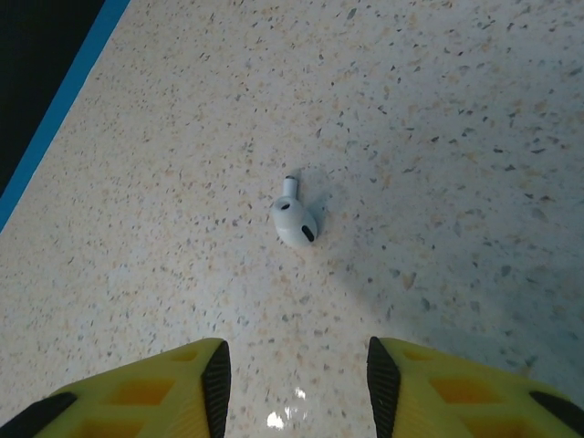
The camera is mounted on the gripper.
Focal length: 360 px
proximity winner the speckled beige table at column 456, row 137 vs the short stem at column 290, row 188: The speckled beige table
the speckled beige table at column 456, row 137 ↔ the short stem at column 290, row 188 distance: 7 centimetres
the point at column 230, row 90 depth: 20 centimetres
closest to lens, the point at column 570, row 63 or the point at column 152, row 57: The point at column 570, row 63
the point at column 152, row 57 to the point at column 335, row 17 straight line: 15 centimetres
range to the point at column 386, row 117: 14 centimetres
